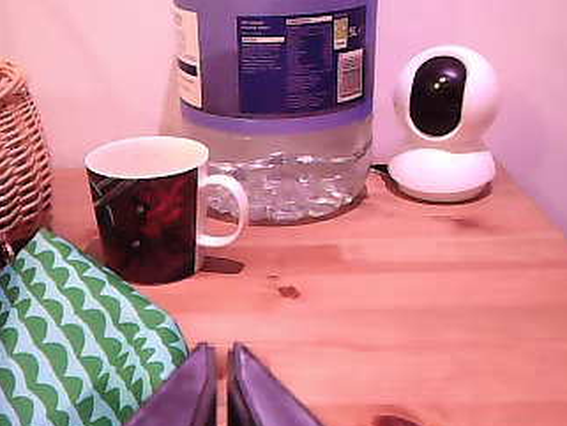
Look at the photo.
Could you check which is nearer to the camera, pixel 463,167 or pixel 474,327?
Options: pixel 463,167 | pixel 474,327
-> pixel 474,327
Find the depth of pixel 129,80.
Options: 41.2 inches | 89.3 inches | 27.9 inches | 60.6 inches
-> 27.9 inches
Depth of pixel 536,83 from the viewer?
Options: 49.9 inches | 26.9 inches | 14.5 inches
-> 26.9 inches
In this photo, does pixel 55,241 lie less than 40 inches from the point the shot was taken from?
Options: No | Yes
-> Yes
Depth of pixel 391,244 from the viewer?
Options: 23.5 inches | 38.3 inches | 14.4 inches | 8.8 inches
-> 23.5 inches
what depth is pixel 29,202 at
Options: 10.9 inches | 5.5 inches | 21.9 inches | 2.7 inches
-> 21.9 inches
